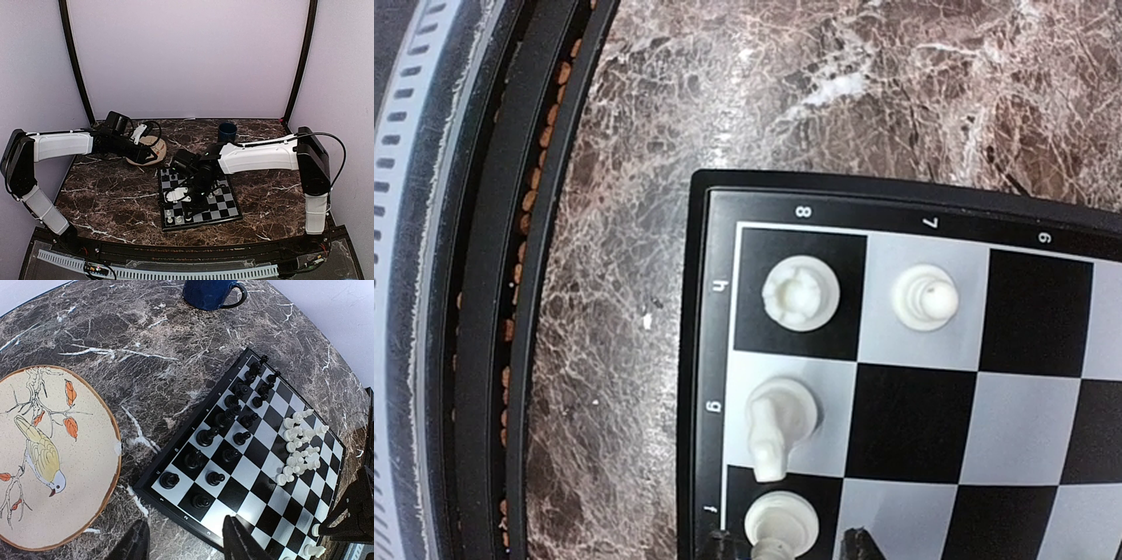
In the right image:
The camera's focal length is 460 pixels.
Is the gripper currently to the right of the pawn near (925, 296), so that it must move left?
no
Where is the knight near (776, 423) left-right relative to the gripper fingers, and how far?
left by 0.1 inches
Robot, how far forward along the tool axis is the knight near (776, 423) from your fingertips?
0.4 inches
